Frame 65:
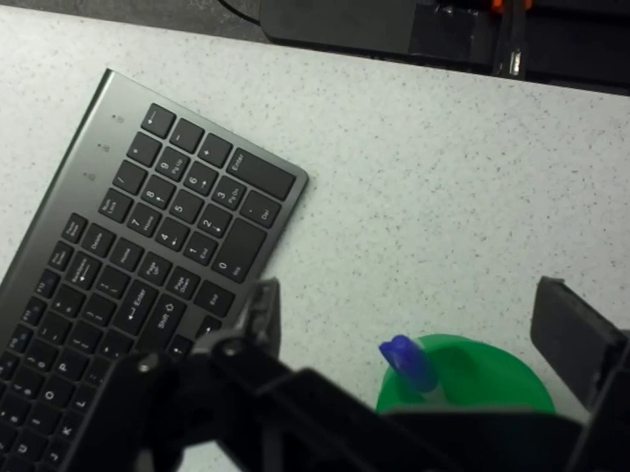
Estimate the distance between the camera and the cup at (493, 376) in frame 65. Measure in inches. 8.3
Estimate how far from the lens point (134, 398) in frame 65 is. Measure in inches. 3.8
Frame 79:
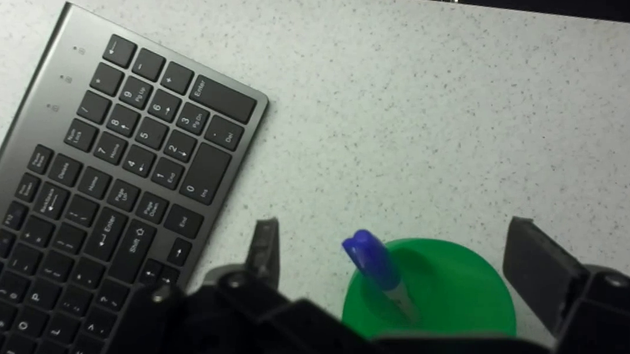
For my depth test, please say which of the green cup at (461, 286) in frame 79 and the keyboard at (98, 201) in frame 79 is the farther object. keyboard
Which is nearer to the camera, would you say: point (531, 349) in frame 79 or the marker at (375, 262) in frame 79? point (531, 349) in frame 79
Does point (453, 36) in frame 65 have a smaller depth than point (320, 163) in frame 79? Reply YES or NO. NO.
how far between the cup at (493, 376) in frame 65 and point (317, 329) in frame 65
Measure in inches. 4.5
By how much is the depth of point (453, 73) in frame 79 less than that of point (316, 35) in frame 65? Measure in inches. 4.9
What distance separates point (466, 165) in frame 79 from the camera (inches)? 10.9
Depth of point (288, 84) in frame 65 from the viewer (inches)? 11.7
